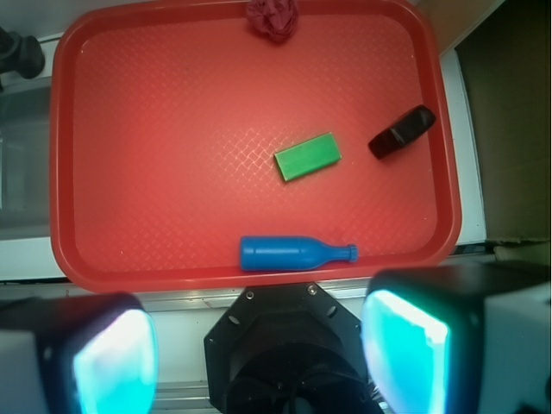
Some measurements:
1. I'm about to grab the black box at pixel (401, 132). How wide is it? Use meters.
Approximately 0.024 meters.
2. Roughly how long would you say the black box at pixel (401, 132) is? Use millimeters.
About 64 millimeters, I think.
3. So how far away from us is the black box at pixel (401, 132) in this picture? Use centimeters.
Estimated at 25.3 centimeters.
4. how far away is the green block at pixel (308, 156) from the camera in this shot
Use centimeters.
The camera is 28.2 centimeters from the green block at pixel (308, 156).
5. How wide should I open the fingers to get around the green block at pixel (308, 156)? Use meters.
roughly 0.032 meters
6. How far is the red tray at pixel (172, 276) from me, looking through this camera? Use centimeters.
I'd estimate 26.9 centimeters.
